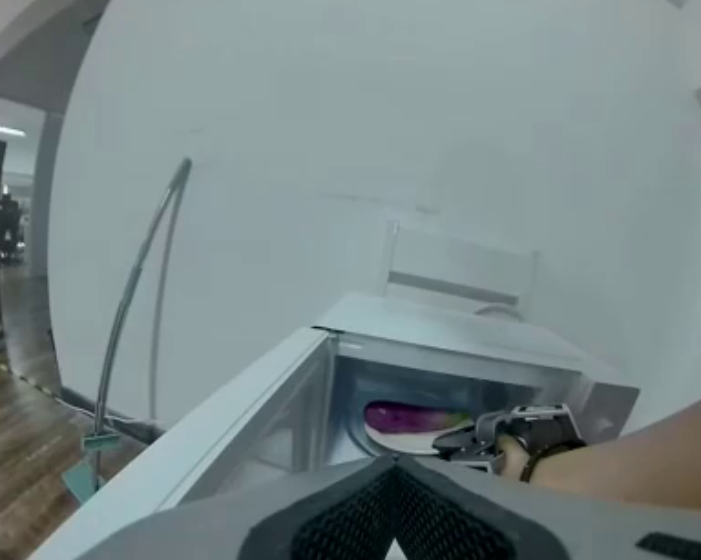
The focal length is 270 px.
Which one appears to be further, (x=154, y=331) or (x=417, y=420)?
(x=154, y=331)

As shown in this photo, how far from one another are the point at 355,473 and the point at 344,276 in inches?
21.99

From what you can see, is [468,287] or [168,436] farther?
[468,287]

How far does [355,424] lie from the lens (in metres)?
0.432

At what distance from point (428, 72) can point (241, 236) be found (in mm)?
589

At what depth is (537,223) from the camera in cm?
56.1

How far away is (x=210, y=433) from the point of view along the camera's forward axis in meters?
0.123

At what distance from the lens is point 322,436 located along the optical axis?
0.318 metres

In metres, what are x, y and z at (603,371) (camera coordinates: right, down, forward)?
(0.350, 0.117, 0.274)

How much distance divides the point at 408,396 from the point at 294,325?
31.8 cm

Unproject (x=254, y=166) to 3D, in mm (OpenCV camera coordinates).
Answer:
(-233, -276, 654)

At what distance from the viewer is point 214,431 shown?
4.92 inches

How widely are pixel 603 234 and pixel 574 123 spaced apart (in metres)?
0.293

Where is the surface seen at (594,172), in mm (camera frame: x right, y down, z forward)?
(591, -297, 526)

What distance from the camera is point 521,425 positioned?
0.769 feet

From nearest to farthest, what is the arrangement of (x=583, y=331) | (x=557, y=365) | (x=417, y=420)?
(x=557, y=365) → (x=417, y=420) → (x=583, y=331)

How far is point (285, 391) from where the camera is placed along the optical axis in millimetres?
196

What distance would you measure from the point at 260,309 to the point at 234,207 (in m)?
0.259

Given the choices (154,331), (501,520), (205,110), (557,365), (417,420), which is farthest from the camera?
(154,331)

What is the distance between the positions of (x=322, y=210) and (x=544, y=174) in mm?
531

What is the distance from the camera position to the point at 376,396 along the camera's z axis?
0.548 meters

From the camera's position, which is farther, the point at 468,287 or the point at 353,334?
the point at 468,287

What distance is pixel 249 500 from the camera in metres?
0.067
